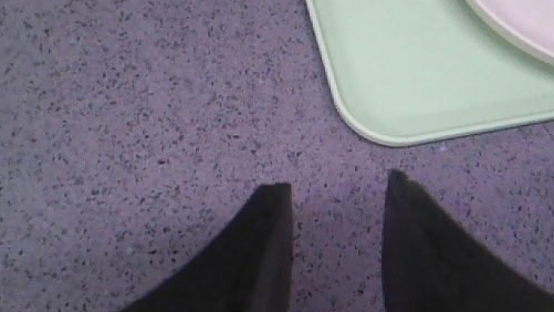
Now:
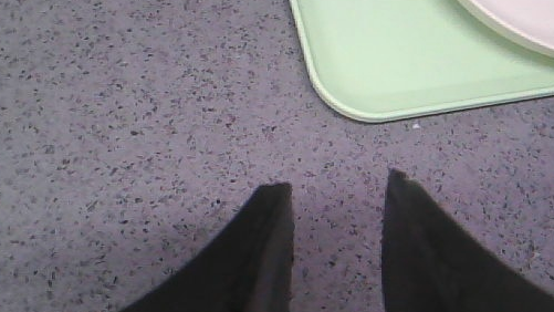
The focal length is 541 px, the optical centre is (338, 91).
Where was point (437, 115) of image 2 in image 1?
[464, 137]
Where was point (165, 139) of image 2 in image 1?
[192, 168]
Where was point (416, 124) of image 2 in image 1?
[443, 147]
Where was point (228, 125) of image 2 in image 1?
[253, 152]
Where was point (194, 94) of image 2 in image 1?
[219, 121]
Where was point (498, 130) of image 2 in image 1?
[527, 150]
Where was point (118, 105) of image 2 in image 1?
[145, 134]
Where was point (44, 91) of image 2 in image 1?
[73, 122]
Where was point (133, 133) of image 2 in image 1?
[160, 162]
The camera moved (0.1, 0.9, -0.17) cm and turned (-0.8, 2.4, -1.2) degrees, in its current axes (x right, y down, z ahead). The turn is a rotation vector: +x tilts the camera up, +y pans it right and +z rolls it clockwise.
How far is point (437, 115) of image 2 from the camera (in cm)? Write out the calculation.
In image 1: (464, 137)
Lens distortion: small
Corrected for the turn = (464, 137) rotated by (0.8, -2.4, 1.2) degrees = (439, 131)
Parallax in y = 131 − 115 = 16 px
Pixels from centre = 131 − 91 = 40 px
Depth = (focal length × move down − pixels from centre × move ahead) ÷ parallax = (541 × 0.9 − 40 × (-0.17)) ÷ 16 = (486.9 − (-6.8)) ÷ 16 = 493.7 ÷ 16 = 30.9 cm
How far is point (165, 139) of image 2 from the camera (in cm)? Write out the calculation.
In image 1: (192, 168)
Lens distortion: small
Corrected for the turn = (192, 168) rotated by (0.8, -2.4, 1.2) degrees = (166, 158)
Parallax in y = 158 − 139 = 19 px
Pixels from centre = 158 − 91 = 67 px
Depth = (focal length × move down − pixels from centre × move ahead) ÷ parallax = (541 × 0.9 − 67 × (-0.17)) ÷ 19 = (486.9 − (-11.39)) ÷ 19 = 498.29 ÷ 19 = 26.2 cm
